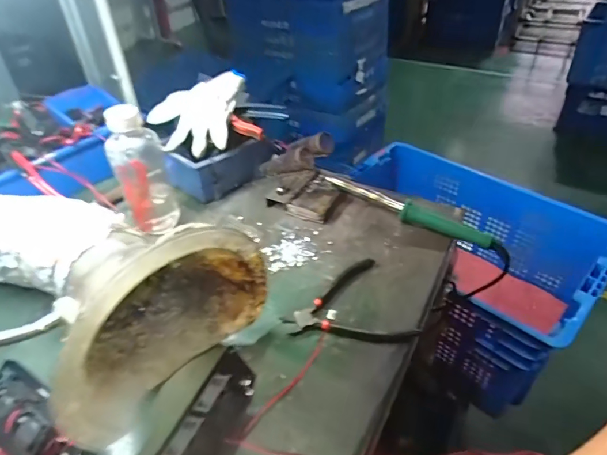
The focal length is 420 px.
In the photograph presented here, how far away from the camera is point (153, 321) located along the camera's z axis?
0.477 metres

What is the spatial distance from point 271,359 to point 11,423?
9.56 inches

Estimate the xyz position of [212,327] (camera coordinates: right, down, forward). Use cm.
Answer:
(-10.3, 11.2, 47.7)

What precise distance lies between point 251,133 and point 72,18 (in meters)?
0.481

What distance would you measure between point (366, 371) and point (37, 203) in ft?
1.446

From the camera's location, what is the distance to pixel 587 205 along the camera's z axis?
2139mm

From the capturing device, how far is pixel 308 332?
484 millimetres

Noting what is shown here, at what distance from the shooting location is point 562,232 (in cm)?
106.2

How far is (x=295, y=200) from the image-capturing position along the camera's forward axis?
26.19 inches

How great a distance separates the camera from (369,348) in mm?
468

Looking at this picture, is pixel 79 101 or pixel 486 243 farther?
pixel 79 101

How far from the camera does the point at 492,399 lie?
922mm

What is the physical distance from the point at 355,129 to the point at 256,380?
164.6 cm

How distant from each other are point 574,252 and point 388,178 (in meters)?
0.501

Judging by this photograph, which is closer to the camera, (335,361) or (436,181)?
(335,361)

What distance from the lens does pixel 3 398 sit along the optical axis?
40.5cm

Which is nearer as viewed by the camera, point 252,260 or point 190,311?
point 252,260

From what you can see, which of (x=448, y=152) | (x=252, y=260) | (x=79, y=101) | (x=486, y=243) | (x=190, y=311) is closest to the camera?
(x=252, y=260)

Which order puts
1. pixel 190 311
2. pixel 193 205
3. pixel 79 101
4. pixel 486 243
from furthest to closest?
pixel 79 101 > pixel 193 205 > pixel 486 243 > pixel 190 311

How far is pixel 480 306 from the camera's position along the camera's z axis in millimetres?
749

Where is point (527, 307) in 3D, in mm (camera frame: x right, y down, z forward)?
(586, 210, 1110)

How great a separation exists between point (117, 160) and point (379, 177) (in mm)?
763

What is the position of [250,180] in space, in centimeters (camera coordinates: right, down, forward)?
(-9.3, -8.3, 75.2)
